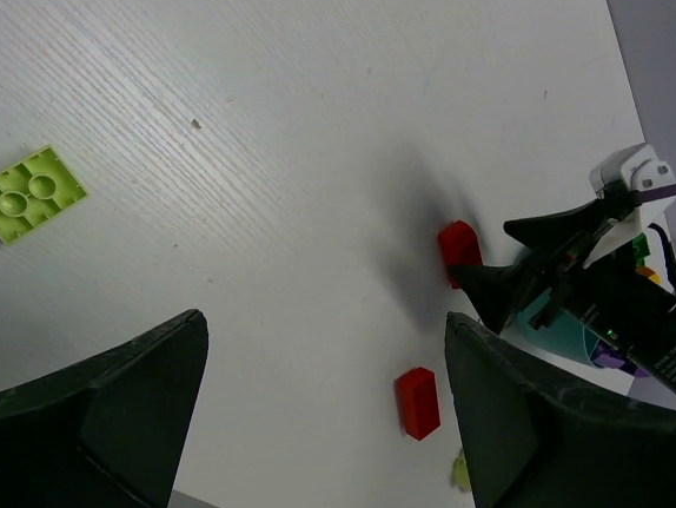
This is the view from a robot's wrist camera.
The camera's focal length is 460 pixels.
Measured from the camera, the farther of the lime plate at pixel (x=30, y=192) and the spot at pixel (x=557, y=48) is the spot at pixel (x=557, y=48).
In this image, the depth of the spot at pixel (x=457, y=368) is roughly 13.1 cm.
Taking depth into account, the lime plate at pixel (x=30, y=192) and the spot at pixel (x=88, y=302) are 7.3 cm apart.
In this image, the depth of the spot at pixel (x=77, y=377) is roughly 8.8 cm.
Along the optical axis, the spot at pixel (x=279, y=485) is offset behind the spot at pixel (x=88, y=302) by 10.3 cm.
